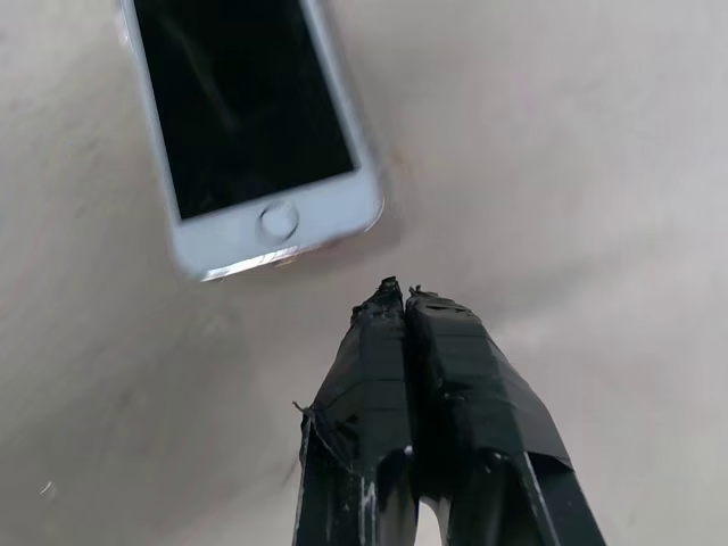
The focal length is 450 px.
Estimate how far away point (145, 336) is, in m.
0.12
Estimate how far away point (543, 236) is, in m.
0.13
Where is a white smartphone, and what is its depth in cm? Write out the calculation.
Pixel: (269, 171)
Endpoints: (153, 142), (351, 99)
Size in pixels = sqrt((351 - 153)^2 + (142 - 99)^2) = 203 px
Actual size: about 5.6 cm
Depth = focal length * actual size / size in pixels = 450 * 5.6 / 203 = 12.4 cm
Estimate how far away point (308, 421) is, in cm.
6.4
